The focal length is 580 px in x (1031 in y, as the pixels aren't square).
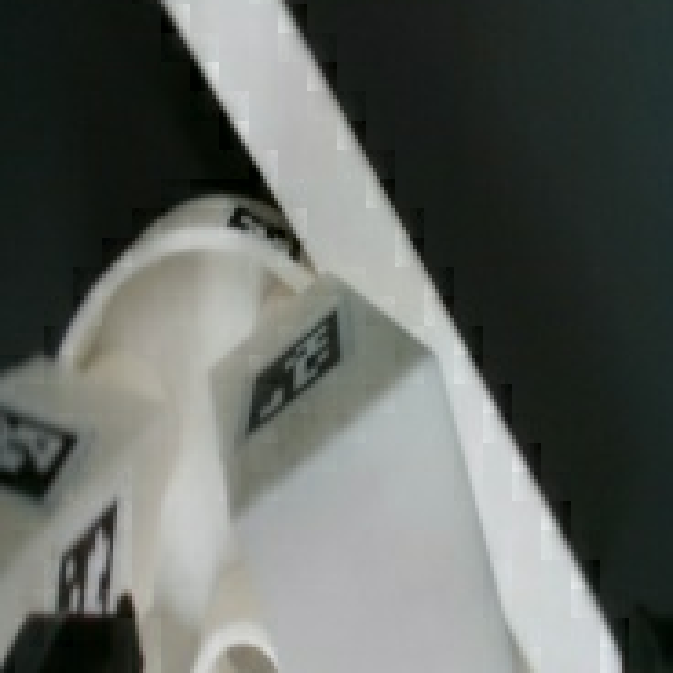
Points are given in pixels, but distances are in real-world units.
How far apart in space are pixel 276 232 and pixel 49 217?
73 millimetres

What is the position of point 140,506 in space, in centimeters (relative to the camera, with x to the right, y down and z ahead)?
(-5.0, 2.5, 14.9)

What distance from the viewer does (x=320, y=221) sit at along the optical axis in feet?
0.49

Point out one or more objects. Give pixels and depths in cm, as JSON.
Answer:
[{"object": "seat", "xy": [155, 331], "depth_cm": 17.4}, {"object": "tagged leg", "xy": [312, 404], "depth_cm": 10.0}, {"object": "rail", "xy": [331, 202], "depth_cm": 14.8}]

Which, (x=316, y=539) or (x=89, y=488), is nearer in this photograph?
(x=316, y=539)

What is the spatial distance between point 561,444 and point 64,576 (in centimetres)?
14.8

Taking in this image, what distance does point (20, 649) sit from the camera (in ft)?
0.24

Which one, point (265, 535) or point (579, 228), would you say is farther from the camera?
point (579, 228)

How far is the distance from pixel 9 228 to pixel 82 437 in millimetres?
69

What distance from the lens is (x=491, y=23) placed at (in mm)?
171

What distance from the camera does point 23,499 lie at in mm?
115

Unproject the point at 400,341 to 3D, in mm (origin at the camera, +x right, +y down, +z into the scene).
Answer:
(11, 1, 95)

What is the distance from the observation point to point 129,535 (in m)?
0.15

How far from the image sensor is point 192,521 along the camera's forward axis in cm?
18.4

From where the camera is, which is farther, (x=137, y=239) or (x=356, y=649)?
(x=137, y=239)

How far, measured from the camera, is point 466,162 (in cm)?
17.6

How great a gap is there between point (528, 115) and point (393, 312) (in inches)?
2.32

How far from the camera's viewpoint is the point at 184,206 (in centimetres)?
17.1
